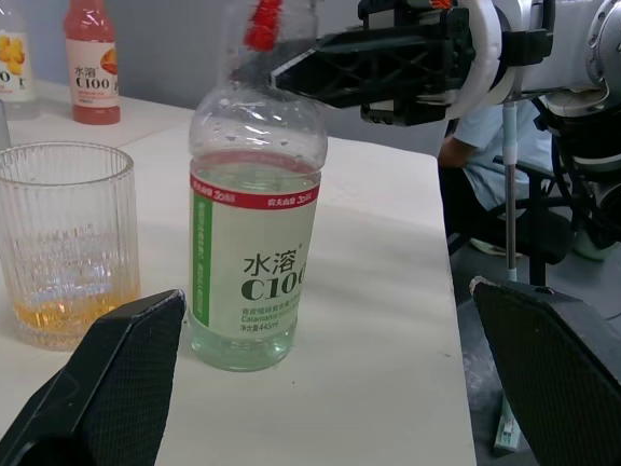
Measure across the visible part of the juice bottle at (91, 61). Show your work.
Actual size ≈ 6.1 cm
Opposite edges: (67, 64), (116, 59)
Size in pixels = √((116 - 67)² + (64 - 59)²) = 49 px
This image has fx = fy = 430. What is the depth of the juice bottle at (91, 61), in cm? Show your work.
Depth = focal length × actual size / size in pixels = 430 × 6.1 / 49 = 53.5 cm
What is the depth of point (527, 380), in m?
0.08
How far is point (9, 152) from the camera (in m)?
0.21
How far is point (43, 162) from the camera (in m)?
0.23
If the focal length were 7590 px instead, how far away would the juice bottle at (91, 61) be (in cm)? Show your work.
Depth = focal length × actual size / size in pixels = 7590 × 6.1 / 49 = 944.9 cm
